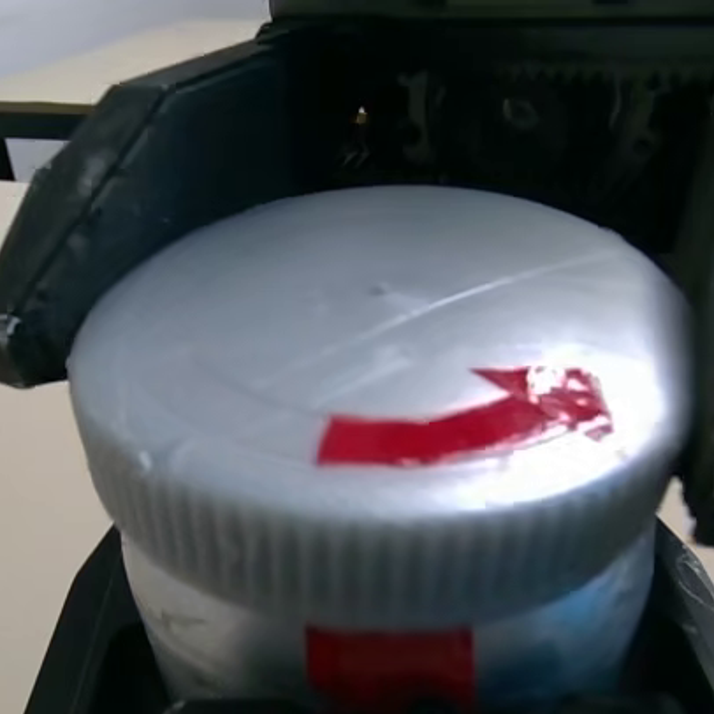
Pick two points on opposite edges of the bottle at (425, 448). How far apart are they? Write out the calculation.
True span ≈ 5.3 cm
Edge pixels: (87, 456), (681, 442)
Span in the image = √((681 − 87)² + (456 − 442)²) = 594 px
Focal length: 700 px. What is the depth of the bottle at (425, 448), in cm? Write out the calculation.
Distance = focal length × true span / span in the image = 700 × 5.3 / 594 = 6.2 cm
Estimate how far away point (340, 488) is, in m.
0.053
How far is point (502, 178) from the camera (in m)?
0.124
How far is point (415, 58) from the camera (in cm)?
11.9
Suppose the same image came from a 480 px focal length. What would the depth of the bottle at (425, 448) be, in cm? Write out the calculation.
Distance = focal length × true span / span in the image = 480 × 5.3 / 594 = 4.3 cm
